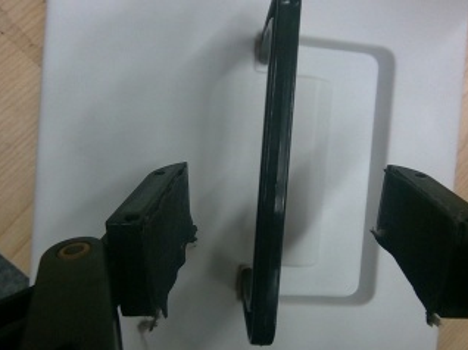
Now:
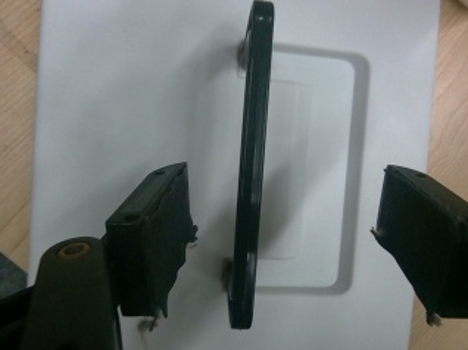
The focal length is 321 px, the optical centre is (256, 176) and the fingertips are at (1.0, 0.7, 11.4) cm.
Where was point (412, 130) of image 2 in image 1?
[440, 129]
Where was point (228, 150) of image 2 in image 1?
[244, 149]
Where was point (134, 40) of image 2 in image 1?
[144, 33]
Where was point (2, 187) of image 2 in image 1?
[4, 187]
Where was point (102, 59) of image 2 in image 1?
[110, 53]
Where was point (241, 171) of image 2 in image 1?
[262, 171]
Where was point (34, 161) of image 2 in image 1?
[37, 160]
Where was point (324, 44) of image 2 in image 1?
[347, 37]
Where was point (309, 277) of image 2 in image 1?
[329, 285]
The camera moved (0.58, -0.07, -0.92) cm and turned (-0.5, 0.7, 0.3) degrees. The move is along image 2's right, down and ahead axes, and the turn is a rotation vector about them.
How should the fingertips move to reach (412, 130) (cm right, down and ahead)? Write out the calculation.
In image 1: (440, 129)
Lens distortion: small
Corrected for the turn = (440, 129) rotated by (0.5, -0.7, -0.3) degrees = (435, 126)
Shift in x = 435 − 412 = 23 px
Pixels from centre = 435 − 256 = 179 px
Depth = (focal length × move right − pixels from centre × move ahead) / shift = (321 × 0.58 − 179 × (-0.92)) / 23 = (186.18 − (-164.68)) / 23 = 350.86 / 23 = 15.3 cm
Right of the camera = (x − centre x) × depth / focal length = (412 − 256) × 15.3 / 321 = 7.4 cm
Down from the camera = (y − centre y) × depth / focal length = (130 − 176) × 15.3 / 321 = -2.2 cm
Offset = (right, down, depth) − fingertips = (7.4, -2.2, 15.3) − (1.0, 0.7, 11.4) = (6.4, -2.9, 3.9) cm
Is that point where the fingertips would close? no
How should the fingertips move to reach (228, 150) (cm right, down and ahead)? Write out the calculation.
In image 1: (244, 149)
Lens distortion: small
Corrected for the turn = (244, 149) rotated by (0.5, -0.7, -0.3) degrees = (240, 146)
Shift in x = 240 − 228 = 12 px
Pixels from centre = 240 − 256 = -16 px
Depth = (focal length × move right − pixels from centre × move ahead) / shift = (321 × 0.58 − (-16) × (-0.92)) / 12 = (186.18 − 14.72) / 12 = 171.46 / 12 = 14.3 cm
Right of the camera = (x − centre x) × depth / focal length = (228 − 256) × 14.3 / 321 = -1.2 cm
Down from the camera = (y − centre y) × depth / focal length = (150 − 176) × 14.3 / 321 = -1.2 cm
Offset = (right, down, depth) − fingertips = (-1.2, -1.2, 14.3) − (1.0, 0.7, 11.4) = (-2.2, -1.9, 2.9) cm
Is that point where the fingertips would close? no
